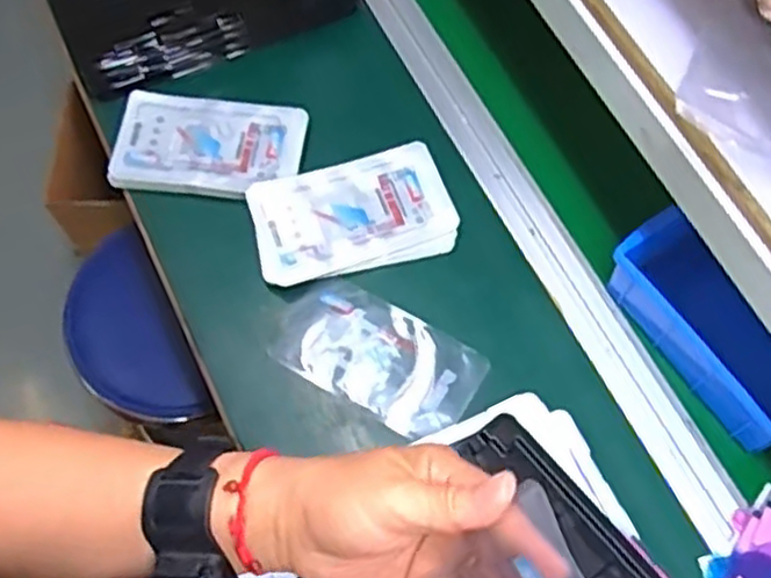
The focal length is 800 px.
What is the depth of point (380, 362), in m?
0.675
